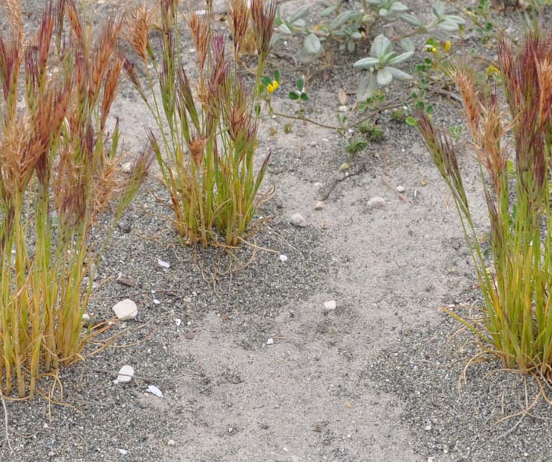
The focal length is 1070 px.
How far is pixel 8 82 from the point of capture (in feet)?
6.48

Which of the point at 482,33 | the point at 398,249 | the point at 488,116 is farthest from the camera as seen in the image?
the point at 482,33

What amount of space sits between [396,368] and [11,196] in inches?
39.4

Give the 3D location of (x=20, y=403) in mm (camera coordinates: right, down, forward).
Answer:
(-544, 367, 2316)

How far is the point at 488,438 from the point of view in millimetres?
2287

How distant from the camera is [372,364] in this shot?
2493 millimetres

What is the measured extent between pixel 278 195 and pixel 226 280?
39cm

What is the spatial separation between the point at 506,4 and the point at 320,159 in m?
1.01

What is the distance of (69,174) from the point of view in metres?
1.97

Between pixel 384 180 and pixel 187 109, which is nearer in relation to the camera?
pixel 187 109

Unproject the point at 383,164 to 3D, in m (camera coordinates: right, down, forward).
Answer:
(0.32, -0.20, 3.13)

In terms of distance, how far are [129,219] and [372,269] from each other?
665mm

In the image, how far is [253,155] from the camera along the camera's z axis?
114 inches

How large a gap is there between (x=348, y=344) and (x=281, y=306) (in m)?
0.21

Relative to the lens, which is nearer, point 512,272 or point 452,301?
point 512,272

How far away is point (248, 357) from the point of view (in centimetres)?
251

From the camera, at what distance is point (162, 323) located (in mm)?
2583

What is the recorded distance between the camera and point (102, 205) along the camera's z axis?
2.13m

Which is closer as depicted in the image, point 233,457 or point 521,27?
point 233,457

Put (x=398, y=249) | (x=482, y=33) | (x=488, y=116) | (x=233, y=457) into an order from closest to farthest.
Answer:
(x=488, y=116)
(x=233, y=457)
(x=398, y=249)
(x=482, y=33)

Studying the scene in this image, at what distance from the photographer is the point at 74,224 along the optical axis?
2040 mm

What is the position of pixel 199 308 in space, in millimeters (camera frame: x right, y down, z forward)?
(-187, 189, 2635)

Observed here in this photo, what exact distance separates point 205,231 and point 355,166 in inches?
23.7
